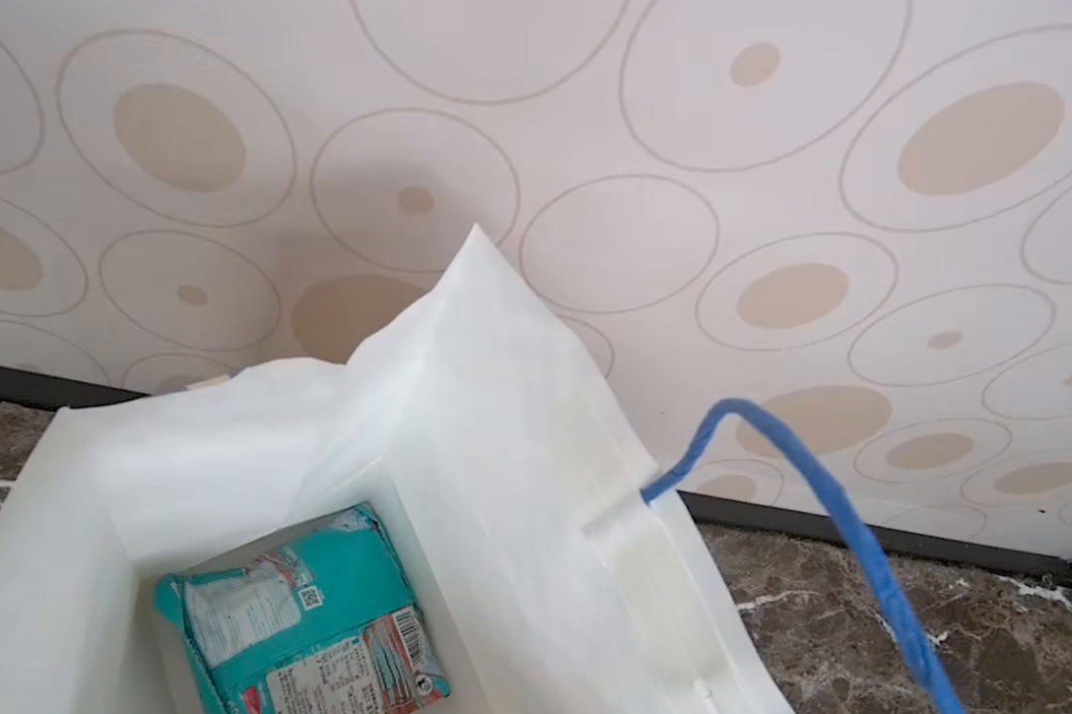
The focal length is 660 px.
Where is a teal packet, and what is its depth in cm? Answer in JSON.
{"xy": [305, 630], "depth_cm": 38.5}
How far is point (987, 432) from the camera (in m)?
0.49
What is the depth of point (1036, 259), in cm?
34.4
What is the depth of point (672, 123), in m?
0.29
